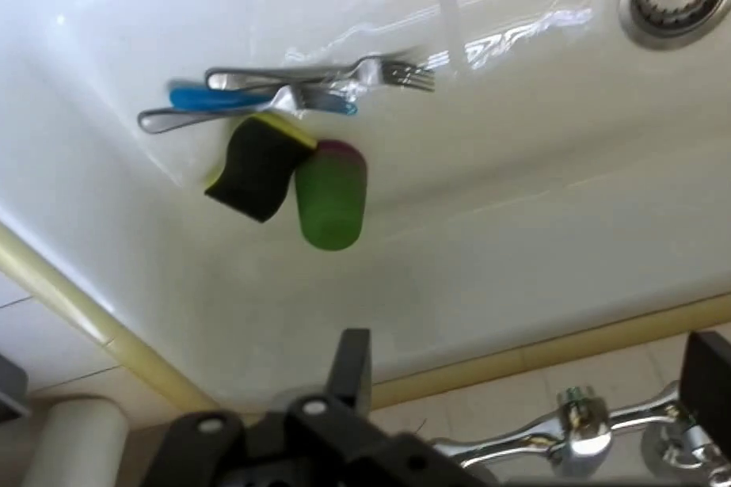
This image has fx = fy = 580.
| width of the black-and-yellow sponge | 72mm |
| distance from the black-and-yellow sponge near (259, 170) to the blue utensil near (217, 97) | 82mm |
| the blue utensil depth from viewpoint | 543mm |
